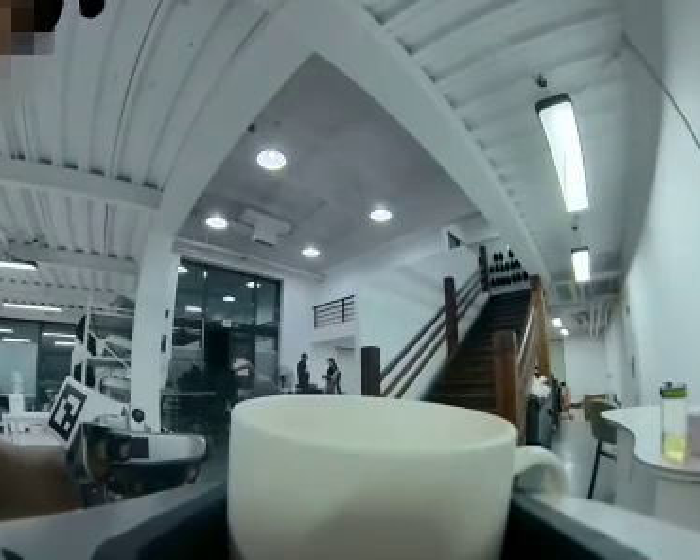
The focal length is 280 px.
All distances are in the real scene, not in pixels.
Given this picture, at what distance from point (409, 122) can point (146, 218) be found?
2.741 meters

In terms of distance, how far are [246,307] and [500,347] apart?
24.774 feet

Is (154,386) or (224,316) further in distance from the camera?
(224,316)

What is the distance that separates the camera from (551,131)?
1333mm

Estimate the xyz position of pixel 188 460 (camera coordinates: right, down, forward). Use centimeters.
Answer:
(-18.3, 18.8, 24.9)

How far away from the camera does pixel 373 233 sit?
8453 millimetres

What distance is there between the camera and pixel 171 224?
2.498 m

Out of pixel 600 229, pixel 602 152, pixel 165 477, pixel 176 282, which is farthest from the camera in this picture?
pixel 176 282

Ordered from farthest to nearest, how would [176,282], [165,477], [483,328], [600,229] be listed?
[176,282], [483,328], [600,229], [165,477]

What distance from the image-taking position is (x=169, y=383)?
625.3cm

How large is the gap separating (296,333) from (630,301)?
792.3cm

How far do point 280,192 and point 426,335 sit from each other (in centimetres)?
498.9

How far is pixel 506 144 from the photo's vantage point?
1.935 metres

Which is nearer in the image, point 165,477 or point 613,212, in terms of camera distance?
point 165,477

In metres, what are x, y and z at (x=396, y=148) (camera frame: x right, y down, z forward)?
(0.862, -2.574, 5.492)

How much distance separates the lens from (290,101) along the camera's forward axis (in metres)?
4.579

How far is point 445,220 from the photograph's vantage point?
763.4 centimetres

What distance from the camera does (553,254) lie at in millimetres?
3508

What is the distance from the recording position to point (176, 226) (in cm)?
253.1

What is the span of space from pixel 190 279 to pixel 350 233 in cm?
470.8

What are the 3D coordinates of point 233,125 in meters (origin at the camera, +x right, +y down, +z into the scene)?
(-0.672, -0.922, 1.602)

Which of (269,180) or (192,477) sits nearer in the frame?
(192,477)

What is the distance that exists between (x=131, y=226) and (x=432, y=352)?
404.6 centimetres
